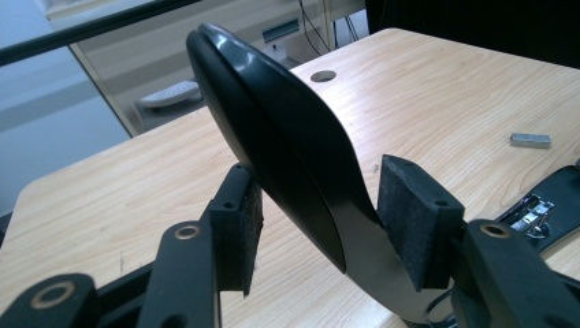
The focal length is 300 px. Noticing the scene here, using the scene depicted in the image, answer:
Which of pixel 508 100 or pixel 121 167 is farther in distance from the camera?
pixel 121 167

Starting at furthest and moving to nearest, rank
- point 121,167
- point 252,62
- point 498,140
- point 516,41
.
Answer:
1. point 516,41
2. point 121,167
3. point 498,140
4. point 252,62

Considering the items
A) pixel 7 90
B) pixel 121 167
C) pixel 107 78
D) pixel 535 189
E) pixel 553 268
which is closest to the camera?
pixel 553 268

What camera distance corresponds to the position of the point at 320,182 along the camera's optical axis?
0.247 ft

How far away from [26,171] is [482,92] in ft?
5.33

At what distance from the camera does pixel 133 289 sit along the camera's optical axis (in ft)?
0.21

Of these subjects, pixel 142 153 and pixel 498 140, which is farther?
pixel 142 153

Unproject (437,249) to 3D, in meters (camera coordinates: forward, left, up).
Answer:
(0.072, -0.036, -0.021)

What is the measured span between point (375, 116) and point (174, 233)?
410 millimetres

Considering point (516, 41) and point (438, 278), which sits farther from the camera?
point (516, 41)

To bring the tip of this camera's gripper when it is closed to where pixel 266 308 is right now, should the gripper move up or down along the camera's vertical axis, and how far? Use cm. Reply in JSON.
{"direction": "down", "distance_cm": 12.0}

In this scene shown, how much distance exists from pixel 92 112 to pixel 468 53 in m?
1.40

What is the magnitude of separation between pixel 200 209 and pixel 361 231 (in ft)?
1.02

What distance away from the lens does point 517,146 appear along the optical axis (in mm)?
339

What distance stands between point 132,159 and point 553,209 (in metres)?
0.55

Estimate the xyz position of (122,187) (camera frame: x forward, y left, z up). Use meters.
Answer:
(0.433, 0.247, -0.035)

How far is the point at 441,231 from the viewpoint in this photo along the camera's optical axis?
0.07 meters

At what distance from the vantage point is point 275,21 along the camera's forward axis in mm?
1552

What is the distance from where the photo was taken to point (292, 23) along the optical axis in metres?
1.60

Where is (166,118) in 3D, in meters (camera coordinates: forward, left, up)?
(1.838, 0.772, 0.283)

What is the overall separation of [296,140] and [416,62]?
0.55 metres

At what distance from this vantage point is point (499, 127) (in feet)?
1.21

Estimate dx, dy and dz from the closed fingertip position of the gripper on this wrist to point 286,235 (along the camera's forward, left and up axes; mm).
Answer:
(199, 14, -68)

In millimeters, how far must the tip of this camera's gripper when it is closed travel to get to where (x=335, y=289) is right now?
183

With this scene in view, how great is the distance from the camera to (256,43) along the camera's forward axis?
1.57 metres

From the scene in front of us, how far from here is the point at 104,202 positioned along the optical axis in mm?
416

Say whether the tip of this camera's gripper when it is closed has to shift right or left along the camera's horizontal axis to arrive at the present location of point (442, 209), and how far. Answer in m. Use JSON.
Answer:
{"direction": "right", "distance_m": 0.026}
